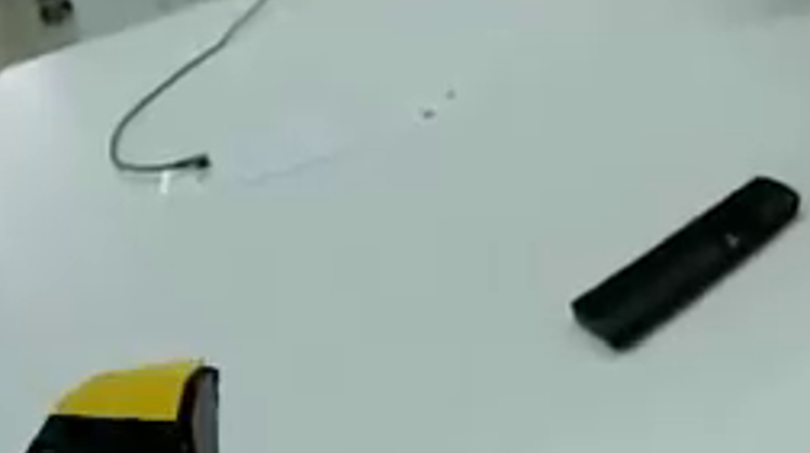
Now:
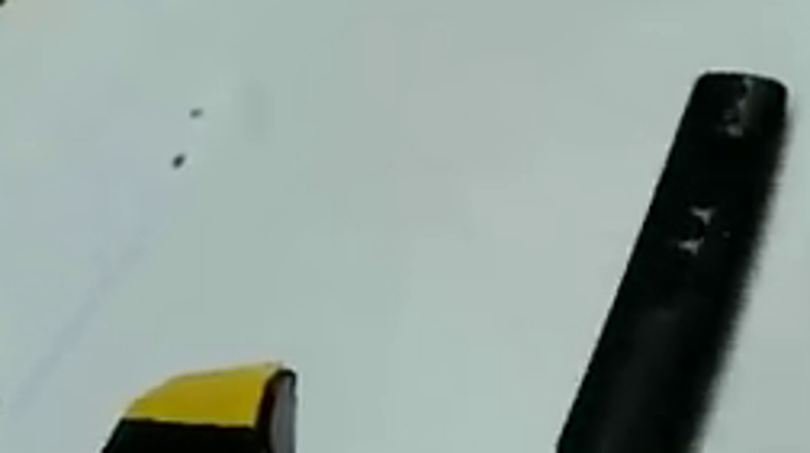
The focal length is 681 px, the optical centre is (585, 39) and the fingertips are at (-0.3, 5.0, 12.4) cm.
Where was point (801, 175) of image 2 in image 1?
[789, 246]
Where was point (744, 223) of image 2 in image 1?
[742, 251]
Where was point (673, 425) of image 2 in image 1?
[642, 322]
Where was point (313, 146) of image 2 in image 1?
[511, 140]
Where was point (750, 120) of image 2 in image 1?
[773, 203]
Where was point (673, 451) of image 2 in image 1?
[635, 330]
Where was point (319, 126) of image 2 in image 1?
[520, 133]
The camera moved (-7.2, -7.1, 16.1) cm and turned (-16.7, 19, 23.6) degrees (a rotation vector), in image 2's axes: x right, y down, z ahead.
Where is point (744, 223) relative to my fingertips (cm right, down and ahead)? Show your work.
In image 1: (742, 251)
Lens distortion: small
Without the rotation = (742, 251) rotated by (16.7, -19, -23.6) degrees = (544, 17)
Disparity in y = 17 - 223 = -206 px
Pixels from centre = 17 - 39 = -22 px
Depth = (focal length * move down - pixels from centre * move ahead) / disparity = (681 * (-7.1) - (-22) * 16.1) / (-206) = (-4835.1 - (-354.2)) / (-206) = -4480.9 / (-206) = 21.8 cm
Right of the camera ~ 5.3 cm
Down from the camera ~ 6.1 cm
Offset = (right, down, depth) - fingertips = (5.3, 6.1, 21.8) - (-0.3, 5.0, 12.4) = (5.6, 1.1, 9.4) cm
Is that point where the fingertips would close? no
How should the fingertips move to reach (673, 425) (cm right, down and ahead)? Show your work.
In image 1: (642, 322)
Lens distortion: too large to triangulate
Depth by eye ~ 17.6 cm
Right of the camera ~ 2.6 cm
Down from the camera ~ 11.3 cm
Offset = (right, down, depth) - fingertips = (2.6, 11.3, 17.6) - (-0.3, 5.0, 12.4) = (2.9, 6.3, 5.2) cm
Is that point where the fingertips would close? no
